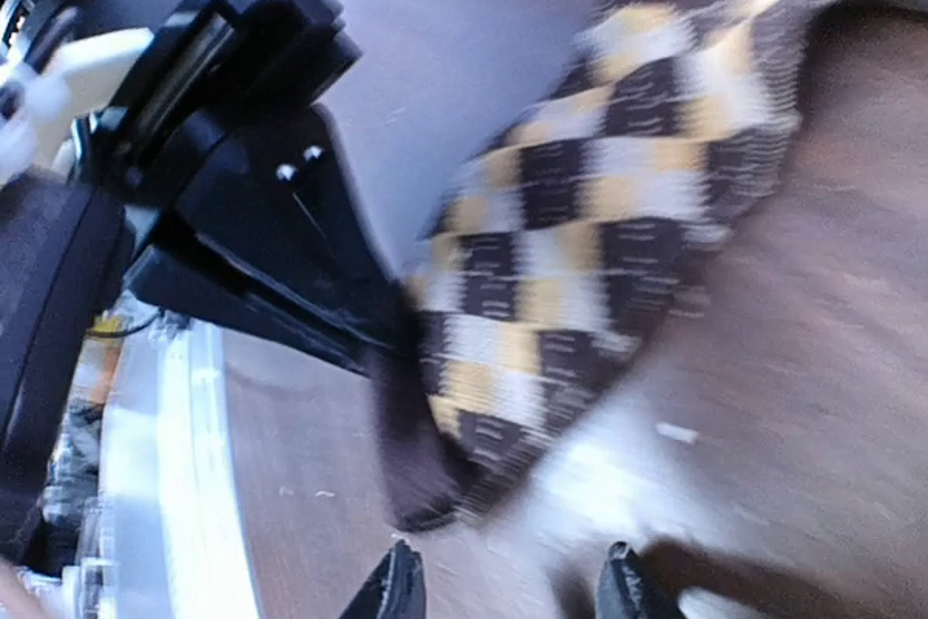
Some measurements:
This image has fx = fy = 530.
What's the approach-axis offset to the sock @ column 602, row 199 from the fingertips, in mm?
51mm
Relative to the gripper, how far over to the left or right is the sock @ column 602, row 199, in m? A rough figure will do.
Right by 0.02m
